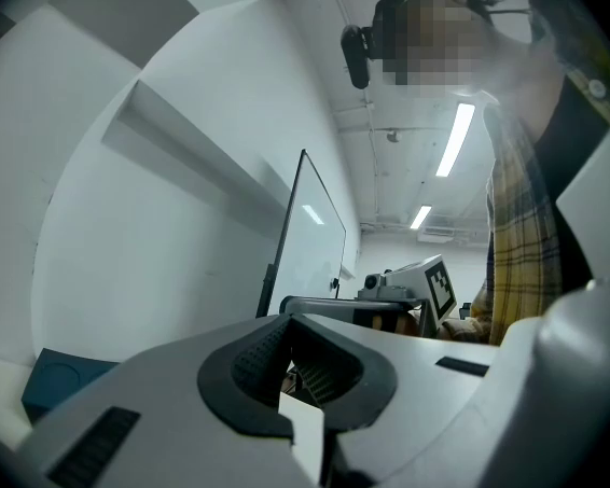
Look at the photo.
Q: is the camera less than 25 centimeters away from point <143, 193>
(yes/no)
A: No.
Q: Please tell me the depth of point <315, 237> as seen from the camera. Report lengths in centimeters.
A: About 92.7 centimeters.
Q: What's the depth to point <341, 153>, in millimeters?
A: About 2063 millimeters.
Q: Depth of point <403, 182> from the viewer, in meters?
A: About 2.629 meters.
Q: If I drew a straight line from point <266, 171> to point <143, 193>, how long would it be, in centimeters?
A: About 50.8 centimeters.
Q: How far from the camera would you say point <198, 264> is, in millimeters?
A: About 591 millimeters.
